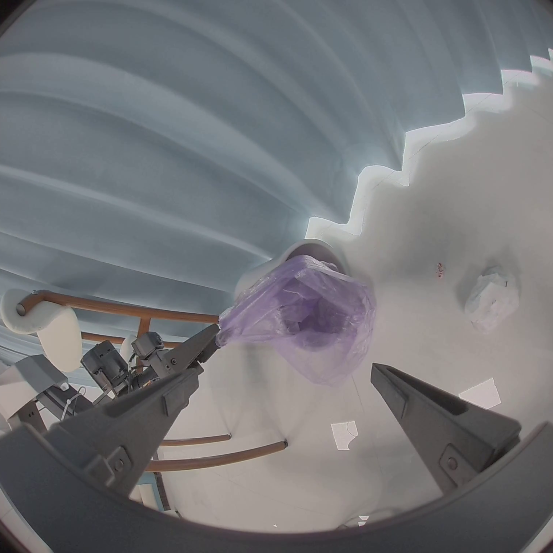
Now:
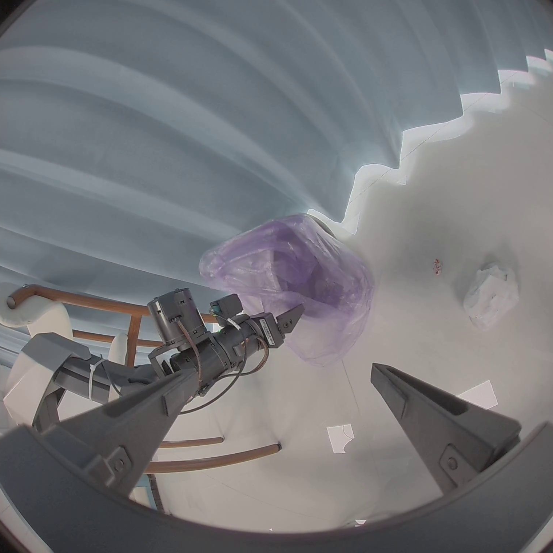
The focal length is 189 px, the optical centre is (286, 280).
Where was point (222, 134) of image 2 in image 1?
[226, 140]
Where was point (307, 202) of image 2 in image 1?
[310, 209]
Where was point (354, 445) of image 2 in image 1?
[358, 442]
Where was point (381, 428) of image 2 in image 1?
[383, 426]
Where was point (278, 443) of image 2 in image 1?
[284, 440]
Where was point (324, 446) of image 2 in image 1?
[328, 444]
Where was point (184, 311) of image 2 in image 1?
moved
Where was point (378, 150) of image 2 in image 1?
[381, 152]
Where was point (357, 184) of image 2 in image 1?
[361, 185]
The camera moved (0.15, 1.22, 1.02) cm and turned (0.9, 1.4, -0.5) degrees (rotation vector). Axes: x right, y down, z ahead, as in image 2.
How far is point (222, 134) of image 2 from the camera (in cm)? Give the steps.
Same point in image 1: (226, 140)
Lens distortion: too large to triangulate
Estimated depth ≈ 26.8 cm
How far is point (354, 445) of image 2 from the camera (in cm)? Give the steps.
Same point in image 1: (358, 442)
Lens distortion: too large to triangulate
Estimated depth ≈ 27.9 cm
